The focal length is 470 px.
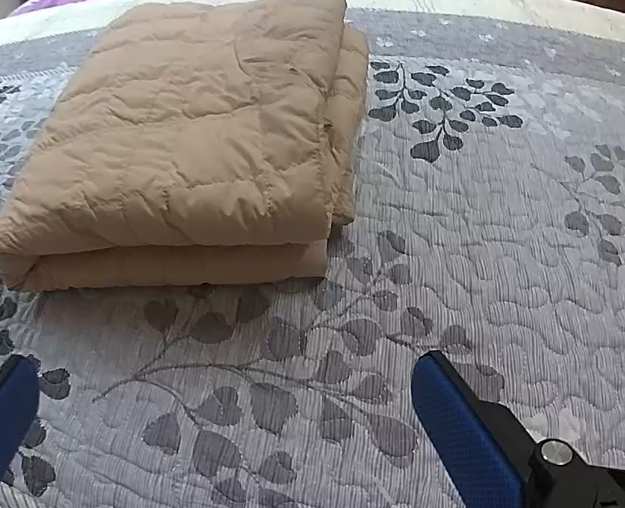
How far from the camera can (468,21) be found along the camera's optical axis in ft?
1.755

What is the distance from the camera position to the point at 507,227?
0.303 m

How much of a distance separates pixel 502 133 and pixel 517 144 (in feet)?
0.060

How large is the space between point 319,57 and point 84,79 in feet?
0.581

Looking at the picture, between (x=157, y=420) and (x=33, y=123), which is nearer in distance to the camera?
(x=157, y=420)

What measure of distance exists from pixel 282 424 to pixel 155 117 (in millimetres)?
191

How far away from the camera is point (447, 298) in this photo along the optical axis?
0.888 ft

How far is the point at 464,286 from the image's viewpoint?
27.5 centimetres

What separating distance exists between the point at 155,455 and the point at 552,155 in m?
0.364

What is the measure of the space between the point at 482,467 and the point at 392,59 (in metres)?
0.458

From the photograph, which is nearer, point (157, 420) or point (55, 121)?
point (157, 420)

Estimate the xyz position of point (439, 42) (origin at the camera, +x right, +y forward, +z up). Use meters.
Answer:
(0.157, 0.491, 0.240)

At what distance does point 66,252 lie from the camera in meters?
0.236

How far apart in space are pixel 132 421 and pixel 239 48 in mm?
258

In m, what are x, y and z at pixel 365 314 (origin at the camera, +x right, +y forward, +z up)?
(0.031, 0.267, -0.035)

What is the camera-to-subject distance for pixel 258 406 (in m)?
0.232

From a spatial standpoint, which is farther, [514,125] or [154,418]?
[514,125]

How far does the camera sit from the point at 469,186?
1.087ft

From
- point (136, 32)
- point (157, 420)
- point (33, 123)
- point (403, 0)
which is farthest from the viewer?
point (403, 0)

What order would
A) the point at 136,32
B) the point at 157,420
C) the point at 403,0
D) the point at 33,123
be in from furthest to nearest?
the point at 403,0 > the point at 33,123 > the point at 136,32 > the point at 157,420

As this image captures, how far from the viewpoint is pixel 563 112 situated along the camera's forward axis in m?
0.392

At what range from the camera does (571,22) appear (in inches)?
21.90

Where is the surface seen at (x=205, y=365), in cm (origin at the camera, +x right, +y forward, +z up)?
(-5.8, 24.8, -6.2)
